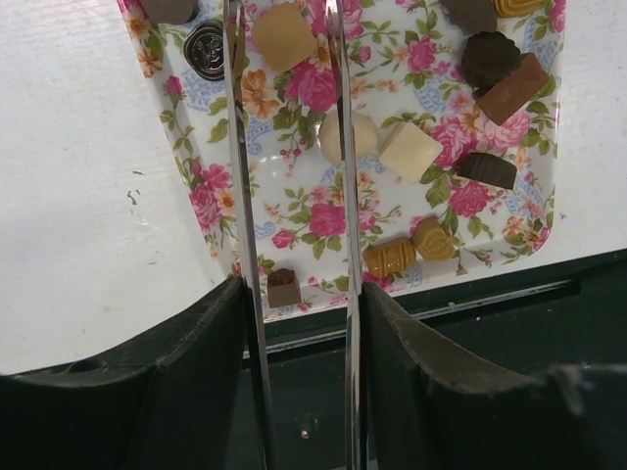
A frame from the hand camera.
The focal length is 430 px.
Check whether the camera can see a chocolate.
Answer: yes
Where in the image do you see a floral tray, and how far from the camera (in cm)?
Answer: (x=296, y=235), 26.9 cm
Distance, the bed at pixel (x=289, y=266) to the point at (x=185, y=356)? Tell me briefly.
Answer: I can't spot any bed.
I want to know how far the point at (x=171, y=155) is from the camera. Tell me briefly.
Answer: The point at (x=171, y=155) lies at roughly 24.2 cm from the camera.
